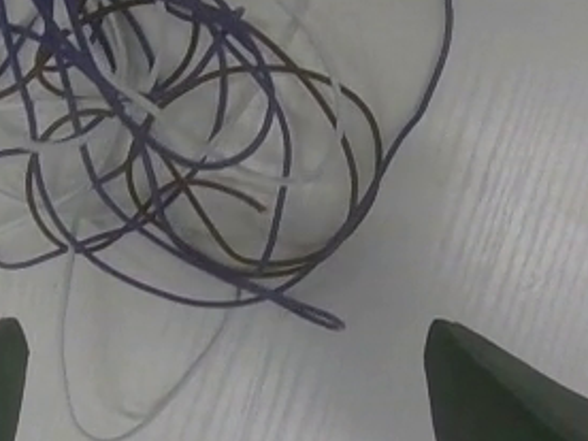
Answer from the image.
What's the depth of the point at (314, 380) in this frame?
26.8 centimeters
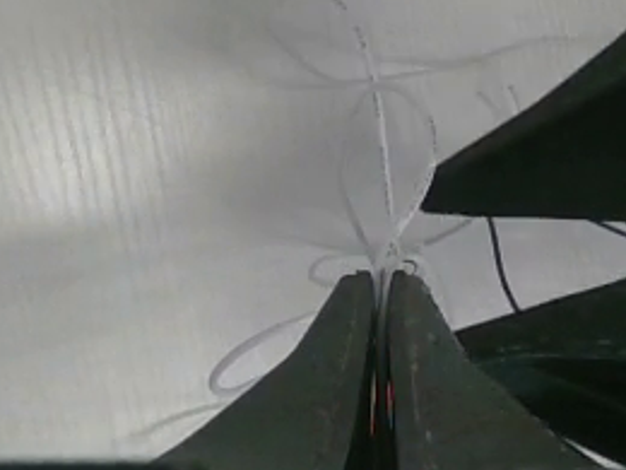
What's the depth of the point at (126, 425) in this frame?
29.5 centimeters
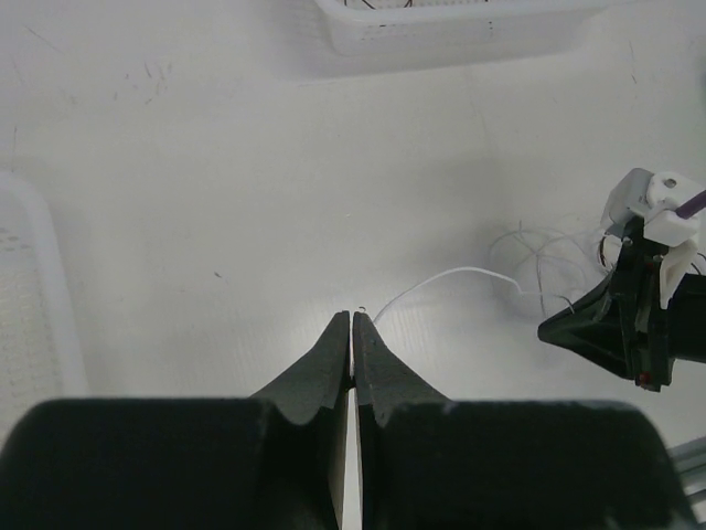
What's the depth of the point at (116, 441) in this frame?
3.2 centimeters
